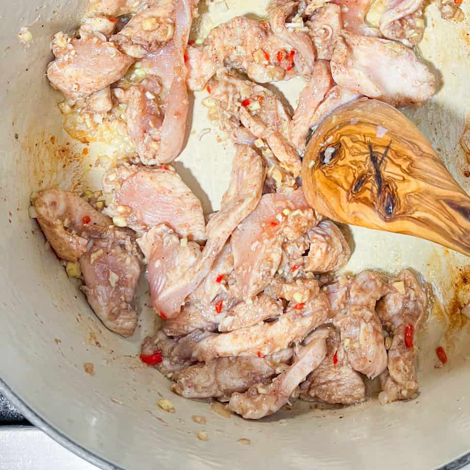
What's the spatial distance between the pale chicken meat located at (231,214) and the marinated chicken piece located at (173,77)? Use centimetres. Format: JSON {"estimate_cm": 6.5}
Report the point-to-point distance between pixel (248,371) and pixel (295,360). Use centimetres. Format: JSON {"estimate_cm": 1.9}
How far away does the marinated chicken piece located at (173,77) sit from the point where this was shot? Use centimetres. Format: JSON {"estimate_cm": 41.2}
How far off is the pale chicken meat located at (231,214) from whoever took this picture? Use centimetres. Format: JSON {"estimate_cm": 39.5}
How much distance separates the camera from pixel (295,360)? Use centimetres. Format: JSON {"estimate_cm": 38.6}
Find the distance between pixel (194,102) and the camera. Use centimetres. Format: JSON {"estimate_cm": 42.1}
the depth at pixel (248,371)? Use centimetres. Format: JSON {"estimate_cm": 38.7}
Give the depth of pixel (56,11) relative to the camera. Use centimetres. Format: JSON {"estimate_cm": 39.3}
